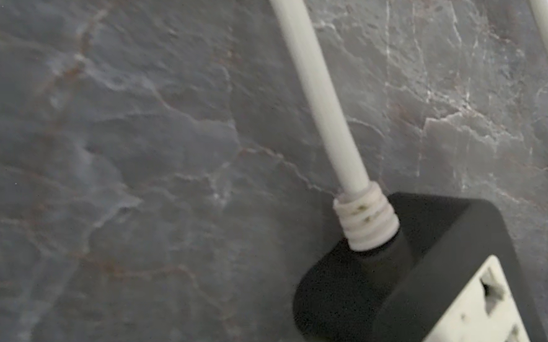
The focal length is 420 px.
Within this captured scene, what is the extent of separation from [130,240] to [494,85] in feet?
0.405

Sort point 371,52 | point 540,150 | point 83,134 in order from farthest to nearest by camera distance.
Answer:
1. point 540,150
2. point 371,52
3. point 83,134

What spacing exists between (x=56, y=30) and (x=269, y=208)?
5.1 cm

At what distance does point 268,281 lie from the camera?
0.335ft

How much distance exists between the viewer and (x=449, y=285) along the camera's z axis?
3.37 inches

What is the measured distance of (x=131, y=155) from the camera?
91 mm

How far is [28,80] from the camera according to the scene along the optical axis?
8.5 cm

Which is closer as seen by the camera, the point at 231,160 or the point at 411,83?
the point at 231,160

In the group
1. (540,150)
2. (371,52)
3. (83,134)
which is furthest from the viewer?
(540,150)

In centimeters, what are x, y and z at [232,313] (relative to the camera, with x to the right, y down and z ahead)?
(-0.8, 3.0, 9.8)

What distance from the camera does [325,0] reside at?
0.360ft

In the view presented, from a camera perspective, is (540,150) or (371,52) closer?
(371,52)

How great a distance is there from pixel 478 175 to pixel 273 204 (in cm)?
7.8

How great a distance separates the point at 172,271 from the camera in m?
0.094

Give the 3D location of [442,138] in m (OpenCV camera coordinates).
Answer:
(0.054, -0.010, 0.127)

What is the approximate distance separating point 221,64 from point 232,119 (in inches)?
0.45

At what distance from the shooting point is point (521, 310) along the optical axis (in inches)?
3.84

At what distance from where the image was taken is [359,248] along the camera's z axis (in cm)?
9.8

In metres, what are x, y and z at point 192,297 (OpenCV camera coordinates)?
(-0.016, 0.025, 0.095)

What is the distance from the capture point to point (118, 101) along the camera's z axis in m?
0.090

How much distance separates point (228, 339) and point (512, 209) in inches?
4.39

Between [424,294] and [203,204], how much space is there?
0.167ft

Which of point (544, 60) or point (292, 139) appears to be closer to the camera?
point (292, 139)
